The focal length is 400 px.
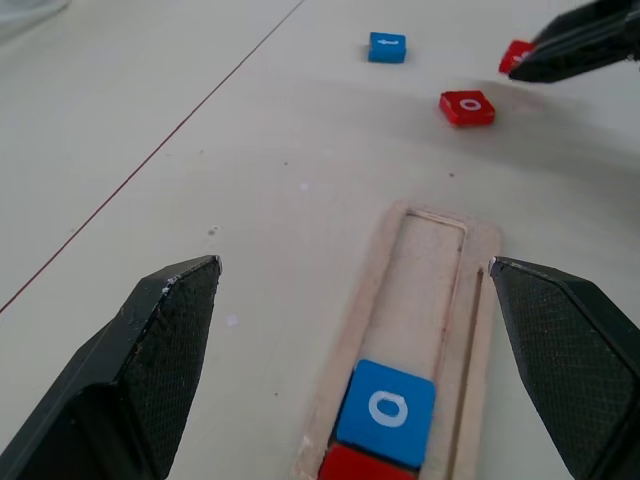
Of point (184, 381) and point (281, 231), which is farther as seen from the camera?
point (281, 231)

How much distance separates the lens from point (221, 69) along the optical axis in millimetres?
309

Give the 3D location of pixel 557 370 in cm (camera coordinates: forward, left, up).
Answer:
(7.5, -4.6, -2.5)

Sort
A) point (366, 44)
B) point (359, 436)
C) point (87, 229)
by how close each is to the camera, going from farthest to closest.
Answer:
point (366, 44), point (87, 229), point (359, 436)

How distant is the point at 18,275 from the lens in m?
0.19

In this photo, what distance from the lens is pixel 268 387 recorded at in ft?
0.51

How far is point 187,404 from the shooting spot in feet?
0.26

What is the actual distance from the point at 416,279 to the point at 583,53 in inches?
7.03

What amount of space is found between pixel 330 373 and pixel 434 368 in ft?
0.14

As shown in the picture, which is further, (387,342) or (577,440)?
(387,342)

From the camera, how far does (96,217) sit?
0.698 feet

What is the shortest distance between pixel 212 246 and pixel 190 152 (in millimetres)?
79

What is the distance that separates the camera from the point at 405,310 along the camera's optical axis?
0.585ft

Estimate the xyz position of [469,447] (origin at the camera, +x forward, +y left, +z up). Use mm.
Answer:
(140, -54, -74)

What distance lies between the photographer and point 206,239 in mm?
204

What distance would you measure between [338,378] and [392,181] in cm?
12.4

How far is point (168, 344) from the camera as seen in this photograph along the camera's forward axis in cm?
7.2

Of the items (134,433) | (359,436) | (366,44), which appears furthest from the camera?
(366,44)

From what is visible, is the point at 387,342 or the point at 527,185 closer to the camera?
the point at 387,342

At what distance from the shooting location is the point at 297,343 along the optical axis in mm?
169

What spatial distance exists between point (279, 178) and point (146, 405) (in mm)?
181

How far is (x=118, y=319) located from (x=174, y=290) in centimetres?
1.1

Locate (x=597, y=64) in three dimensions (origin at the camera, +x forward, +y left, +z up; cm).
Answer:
(23.6, -16.9, 10.8)
